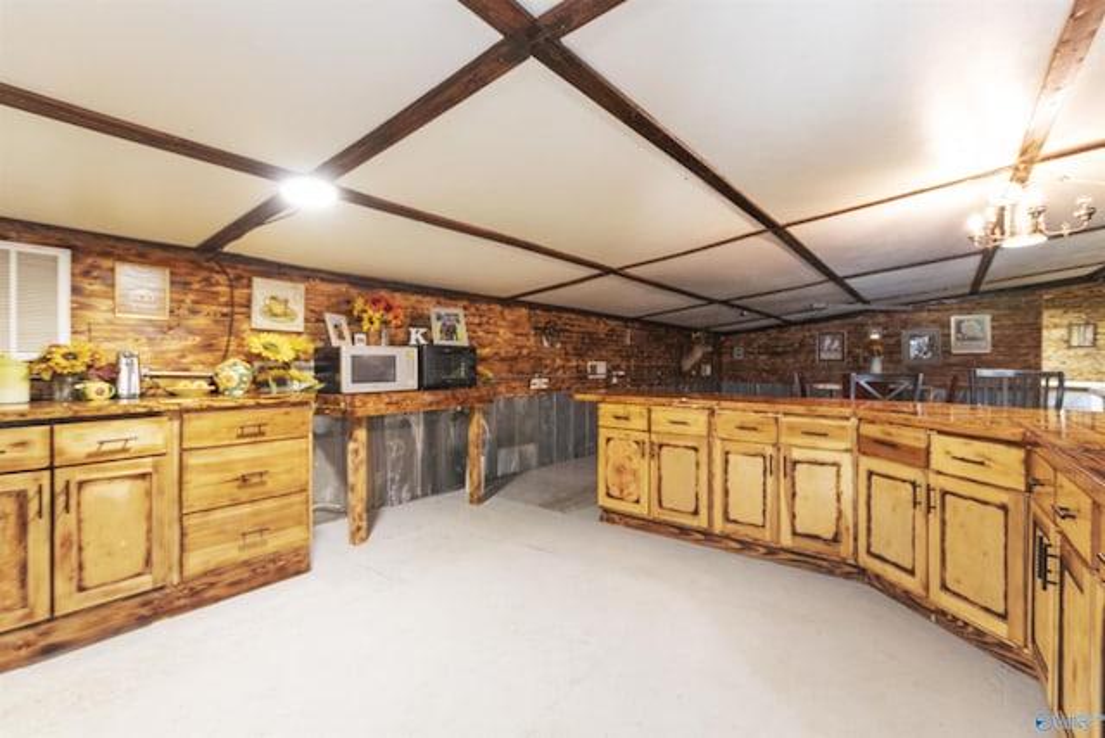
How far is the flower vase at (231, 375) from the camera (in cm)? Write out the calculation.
Edges: (213, 376), (253, 376)
True size ≈ 25.7 cm
Size in pixels = 253 - 213 = 40 px
Focal length ≈ 440 px
Depth = focal length * true size / size in pixels = 440 * 25.7 / 40 = 282.7 cm
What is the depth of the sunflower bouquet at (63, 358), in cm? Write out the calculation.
Edges: (30, 363), (104, 356)
True size ≈ 38.4 cm
Size in pixels = sqrt((104 - 30)^2 + (363 - 356)^2) = 74 px
Depth = focal length * true size / size in pixels = 440 * 38.4 / 74 = 228.3 cm
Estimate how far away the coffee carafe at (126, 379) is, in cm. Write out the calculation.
Edges: (128, 351), (128, 400)
True size ≈ 27.2 cm
Size in pixels = 400 - 351 = 49 px
Depth = focal length * true size / size in pixels = 440 * 27.2 / 49 = 244.2 cm
